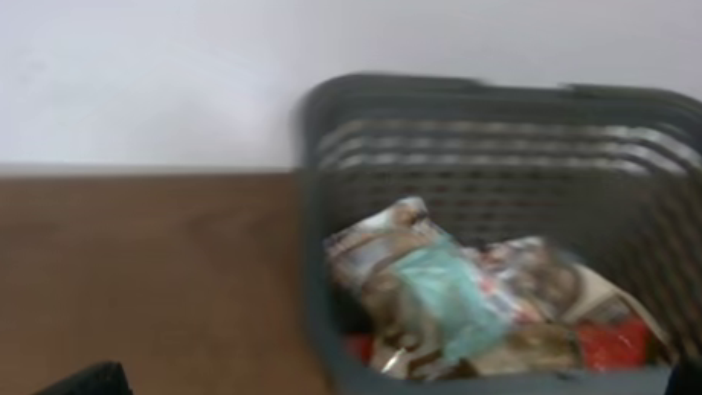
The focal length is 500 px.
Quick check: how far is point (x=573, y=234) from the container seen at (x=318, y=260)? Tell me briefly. I'd say 43.6 centimetres.
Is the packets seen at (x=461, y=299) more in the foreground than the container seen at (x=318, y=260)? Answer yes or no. No
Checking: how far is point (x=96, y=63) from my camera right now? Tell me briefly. Around 58.0 centimetres.
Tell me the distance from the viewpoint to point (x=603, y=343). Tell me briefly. Looks like 48.6 centimetres.
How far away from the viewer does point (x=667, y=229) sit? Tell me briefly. It's about 53.2 centimetres away.
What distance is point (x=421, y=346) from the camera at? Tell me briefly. It's about 48.7 centimetres away.
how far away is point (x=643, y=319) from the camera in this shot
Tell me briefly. It's 50.7 centimetres away.
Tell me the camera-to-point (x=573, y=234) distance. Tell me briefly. Approximately 63.7 centimetres.
